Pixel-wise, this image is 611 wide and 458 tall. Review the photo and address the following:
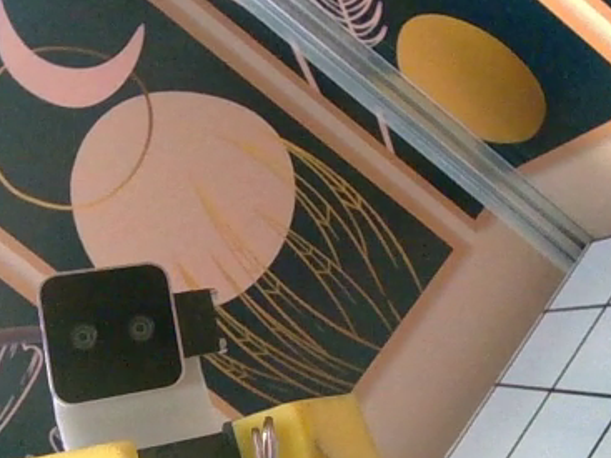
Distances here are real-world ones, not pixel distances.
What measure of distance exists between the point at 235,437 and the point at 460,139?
2.188 ft

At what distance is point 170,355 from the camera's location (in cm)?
21.0

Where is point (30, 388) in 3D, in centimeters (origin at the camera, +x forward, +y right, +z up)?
(66.6, -29.2, -16.9)

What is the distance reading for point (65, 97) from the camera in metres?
0.73

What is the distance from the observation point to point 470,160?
0.80 m

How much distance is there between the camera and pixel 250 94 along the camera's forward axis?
78.2 cm

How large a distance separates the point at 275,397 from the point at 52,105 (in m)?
0.41

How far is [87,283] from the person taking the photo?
0.21m

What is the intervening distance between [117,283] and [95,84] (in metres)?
0.59

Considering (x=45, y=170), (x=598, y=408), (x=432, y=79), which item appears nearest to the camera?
(x=598, y=408)

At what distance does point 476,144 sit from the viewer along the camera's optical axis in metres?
0.80

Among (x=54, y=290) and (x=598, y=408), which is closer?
(x=54, y=290)

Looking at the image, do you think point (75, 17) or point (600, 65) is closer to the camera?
point (600, 65)

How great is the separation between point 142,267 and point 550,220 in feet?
2.26

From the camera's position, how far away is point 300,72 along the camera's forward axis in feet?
2.62

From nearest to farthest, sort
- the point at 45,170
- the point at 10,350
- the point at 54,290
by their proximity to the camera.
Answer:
the point at 54,290 < the point at 10,350 < the point at 45,170

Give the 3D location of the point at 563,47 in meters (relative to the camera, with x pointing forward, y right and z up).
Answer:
(0.608, 0.223, 0.156)

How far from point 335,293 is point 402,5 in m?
0.31

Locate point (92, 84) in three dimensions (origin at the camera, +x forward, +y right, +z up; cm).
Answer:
(74.2, -24.0, 16.2)

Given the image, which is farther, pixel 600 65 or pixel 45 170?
pixel 45 170

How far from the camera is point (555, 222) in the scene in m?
0.81

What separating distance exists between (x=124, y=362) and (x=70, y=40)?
631 millimetres

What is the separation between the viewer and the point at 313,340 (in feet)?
2.44
